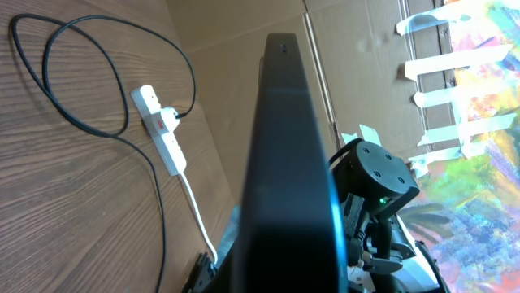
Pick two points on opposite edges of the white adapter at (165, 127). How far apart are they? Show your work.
Real size ≈ 20.0 cm
Opposite edges: (145, 85), (184, 166)
Size in pixels = sqrt((184 - 145)^2 + (166 - 85)^2) = 90 px
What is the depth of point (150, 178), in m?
0.521
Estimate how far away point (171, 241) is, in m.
0.536
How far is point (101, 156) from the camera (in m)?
0.409
